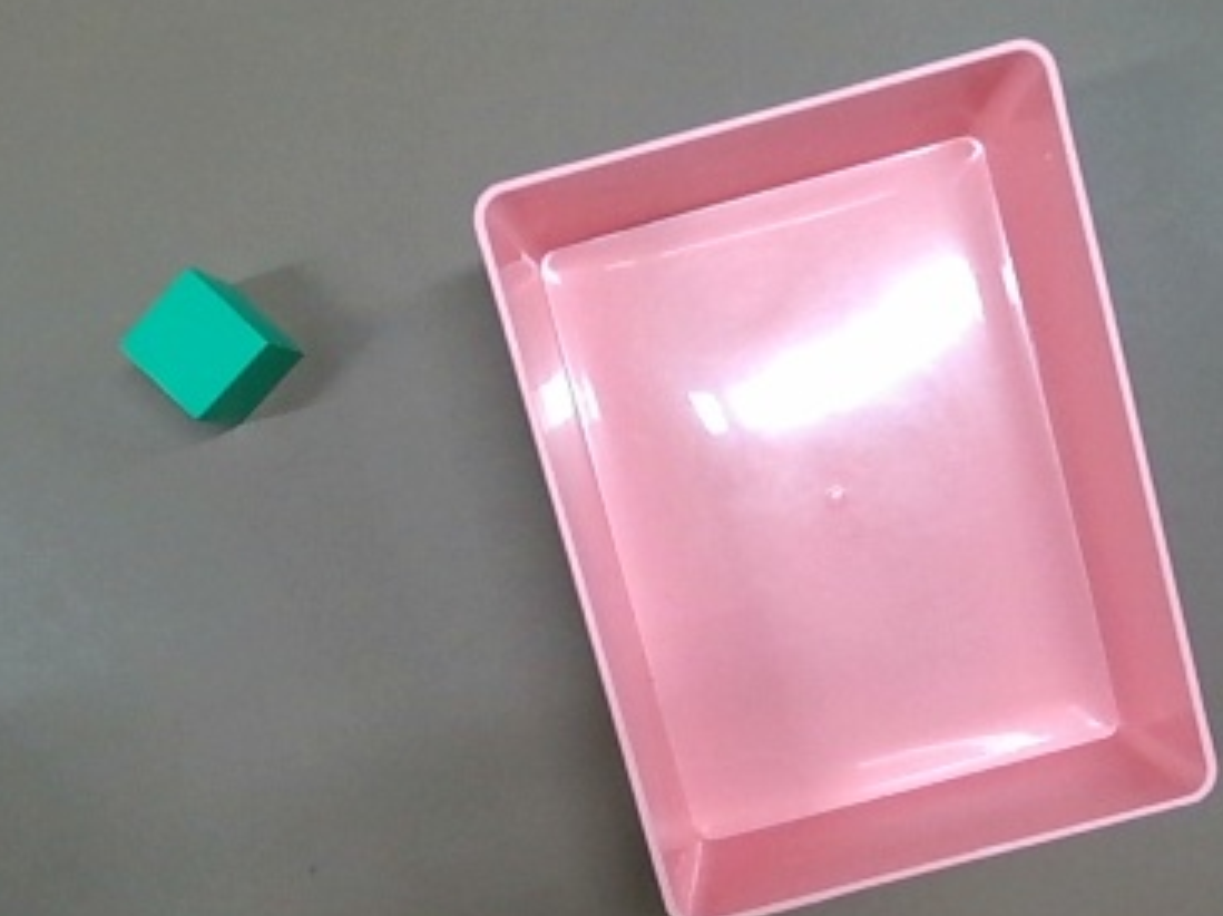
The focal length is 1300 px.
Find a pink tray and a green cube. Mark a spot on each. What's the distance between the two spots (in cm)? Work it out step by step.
Pink tray: at (810, 329), depth ≈ 62.0 cm
Green cube: at (202, 346), depth ≈ 57.5 cm
Difference in the image plane ≈ 27.5 cm
Depth difference = 62.0 − 57.5 = 4.5 cm
Straight-line distance = √(difference in the image plane² + depth difference²) = √(27.5² + 4.5²) = 27.9 cm
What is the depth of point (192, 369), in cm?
57.6
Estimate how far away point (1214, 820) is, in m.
0.649
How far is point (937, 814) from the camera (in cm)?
60.8
